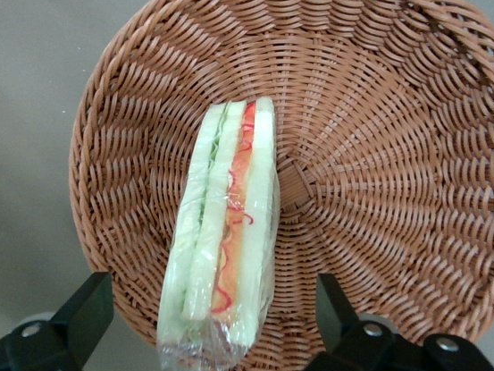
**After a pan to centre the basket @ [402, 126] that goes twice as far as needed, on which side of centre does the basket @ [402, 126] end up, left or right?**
left

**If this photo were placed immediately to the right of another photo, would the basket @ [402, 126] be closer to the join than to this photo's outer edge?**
no

